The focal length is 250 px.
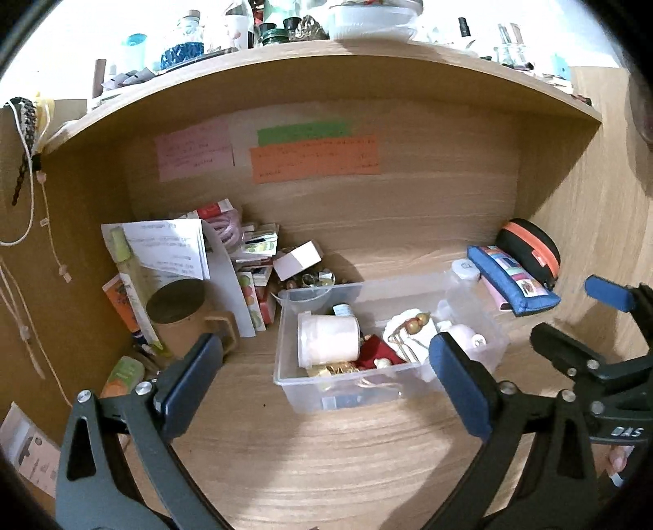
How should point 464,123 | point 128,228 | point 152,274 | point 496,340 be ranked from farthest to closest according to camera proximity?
point 464,123, point 152,274, point 128,228, point 496,340

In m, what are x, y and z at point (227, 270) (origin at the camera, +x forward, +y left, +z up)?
(0.310, 0.128, -0.008)

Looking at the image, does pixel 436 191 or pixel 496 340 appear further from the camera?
pixel 436 191

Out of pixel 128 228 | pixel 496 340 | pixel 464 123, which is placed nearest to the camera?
pixel 496 340

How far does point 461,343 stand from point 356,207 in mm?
273

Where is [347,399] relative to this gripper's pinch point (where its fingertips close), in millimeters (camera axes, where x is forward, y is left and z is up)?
(111, -22, -112)

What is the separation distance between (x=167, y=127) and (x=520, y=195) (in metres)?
0.68

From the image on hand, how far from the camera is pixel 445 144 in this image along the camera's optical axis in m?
0.37

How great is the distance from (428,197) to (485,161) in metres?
0.15

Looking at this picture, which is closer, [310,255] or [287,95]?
[287,95]

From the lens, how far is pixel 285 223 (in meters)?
0.42

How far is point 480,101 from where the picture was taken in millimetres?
277

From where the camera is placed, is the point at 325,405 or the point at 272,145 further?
the point at 272,145

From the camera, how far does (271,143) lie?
1.169 ft

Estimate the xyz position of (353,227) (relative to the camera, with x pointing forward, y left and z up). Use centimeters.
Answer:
(43.1, -4.7, 6.3)

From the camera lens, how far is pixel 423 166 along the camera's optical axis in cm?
38.7

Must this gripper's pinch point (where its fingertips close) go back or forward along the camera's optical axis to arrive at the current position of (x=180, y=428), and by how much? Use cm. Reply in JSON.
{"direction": "back", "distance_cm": 7.1}

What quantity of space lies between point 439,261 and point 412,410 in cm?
31.8

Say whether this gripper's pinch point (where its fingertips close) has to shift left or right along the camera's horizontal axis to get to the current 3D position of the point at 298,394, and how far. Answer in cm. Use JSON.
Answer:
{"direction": "left", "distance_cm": 2.9}

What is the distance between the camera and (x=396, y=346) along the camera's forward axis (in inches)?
11.03

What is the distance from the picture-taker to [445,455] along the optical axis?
0.18m

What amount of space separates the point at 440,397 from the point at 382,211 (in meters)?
0.31

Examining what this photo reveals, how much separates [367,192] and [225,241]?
23.8 centimetres

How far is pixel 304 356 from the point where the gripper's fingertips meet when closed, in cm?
14.1

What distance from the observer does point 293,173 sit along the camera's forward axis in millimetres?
383

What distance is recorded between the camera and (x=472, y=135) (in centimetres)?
35.8

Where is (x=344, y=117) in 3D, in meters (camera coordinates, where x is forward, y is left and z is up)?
(0.344, -0.028, 0.230)
